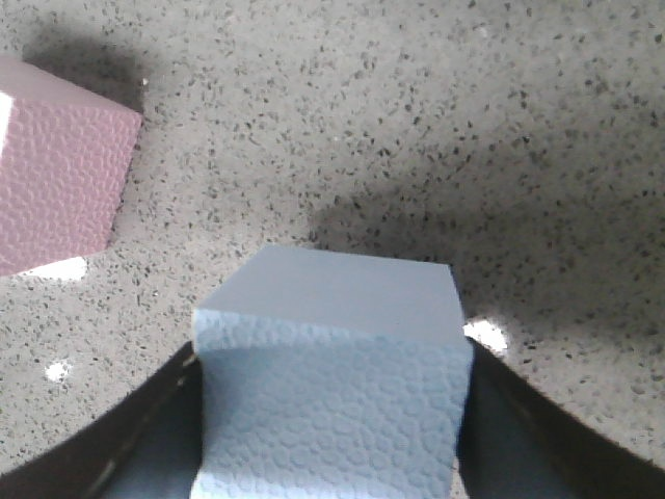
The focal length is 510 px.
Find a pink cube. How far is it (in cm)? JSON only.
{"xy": [68, 139], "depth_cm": 16.9}
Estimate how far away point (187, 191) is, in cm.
20.1
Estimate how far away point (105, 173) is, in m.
0.193
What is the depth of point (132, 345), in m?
0.218
